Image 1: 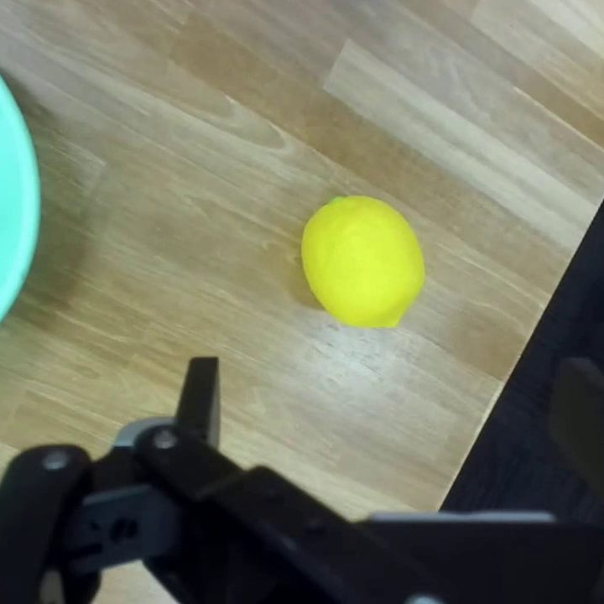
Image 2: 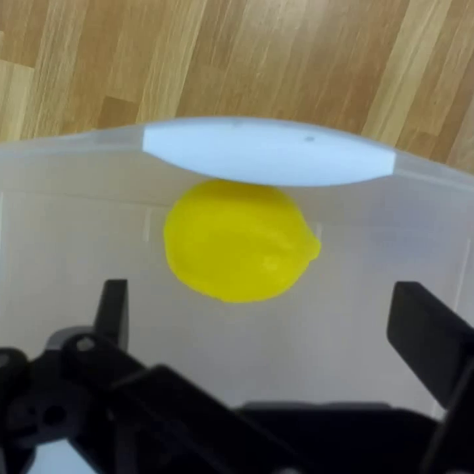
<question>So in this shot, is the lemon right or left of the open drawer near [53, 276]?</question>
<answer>Right</answer>
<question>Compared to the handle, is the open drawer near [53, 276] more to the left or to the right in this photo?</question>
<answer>Left</answer>
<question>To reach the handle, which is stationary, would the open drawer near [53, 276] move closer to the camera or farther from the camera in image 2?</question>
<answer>Closer</answer>
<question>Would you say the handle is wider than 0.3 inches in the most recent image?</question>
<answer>Yes</answer>
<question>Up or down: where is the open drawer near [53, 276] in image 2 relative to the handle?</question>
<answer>Down</answer>
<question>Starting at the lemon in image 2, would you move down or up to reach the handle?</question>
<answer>Up</answer>
